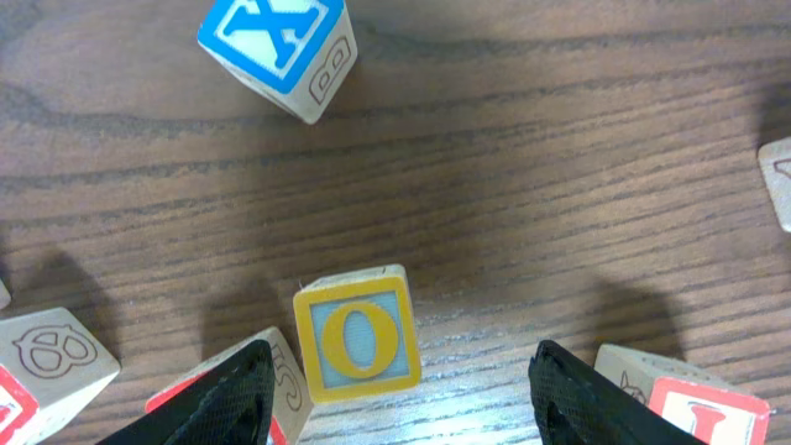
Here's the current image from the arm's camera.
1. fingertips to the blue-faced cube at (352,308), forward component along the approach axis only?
1.2 cm
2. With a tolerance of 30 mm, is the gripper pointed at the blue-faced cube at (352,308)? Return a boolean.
True
